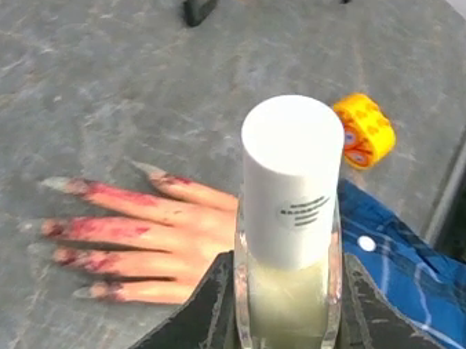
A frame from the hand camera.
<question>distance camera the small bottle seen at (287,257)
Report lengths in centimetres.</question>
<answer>10.5</answer>
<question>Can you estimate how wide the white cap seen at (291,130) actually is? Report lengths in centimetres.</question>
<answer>1.4</answer>
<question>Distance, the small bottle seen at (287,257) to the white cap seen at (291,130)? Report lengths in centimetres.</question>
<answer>2.6</answer>
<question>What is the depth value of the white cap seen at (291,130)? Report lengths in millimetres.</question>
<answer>89</answer>
